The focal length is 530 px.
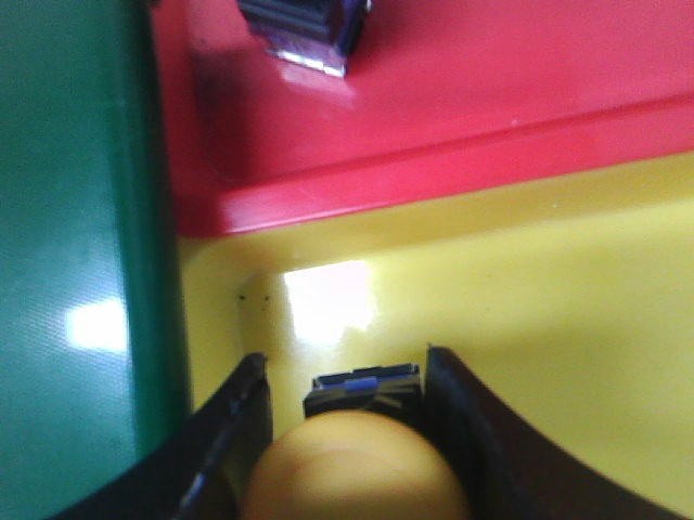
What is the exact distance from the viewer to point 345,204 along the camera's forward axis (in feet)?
0.528

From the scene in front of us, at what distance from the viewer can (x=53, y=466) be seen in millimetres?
126

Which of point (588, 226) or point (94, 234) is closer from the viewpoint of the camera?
point (94, 234)

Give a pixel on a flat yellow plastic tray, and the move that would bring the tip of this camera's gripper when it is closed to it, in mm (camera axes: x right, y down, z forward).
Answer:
[564, 304], offset (71, -13, 62)

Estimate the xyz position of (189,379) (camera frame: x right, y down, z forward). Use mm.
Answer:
(-40, 34, 139)

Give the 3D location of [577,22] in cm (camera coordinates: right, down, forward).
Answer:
(8.2, -7.9, 18.9)

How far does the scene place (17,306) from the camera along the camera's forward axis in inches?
5.18

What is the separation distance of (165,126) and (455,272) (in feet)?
0.342

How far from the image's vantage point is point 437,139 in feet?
0.624

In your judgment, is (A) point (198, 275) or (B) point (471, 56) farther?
(B) point (471, 56)

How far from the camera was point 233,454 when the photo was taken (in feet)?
0.265

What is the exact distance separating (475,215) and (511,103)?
45 millimetres

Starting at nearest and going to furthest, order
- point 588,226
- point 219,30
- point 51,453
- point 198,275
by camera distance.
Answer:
point 51,453 < point 198,275 < point 588,226 < point 219,30

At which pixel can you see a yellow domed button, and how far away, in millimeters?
(352, 471), 84 millimeters

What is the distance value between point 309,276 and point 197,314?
48 millimetres

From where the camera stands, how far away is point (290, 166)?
197 millimetres

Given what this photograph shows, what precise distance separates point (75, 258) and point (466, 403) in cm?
9.8

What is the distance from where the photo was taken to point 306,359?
0.189 meters

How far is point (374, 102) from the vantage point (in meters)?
0.195
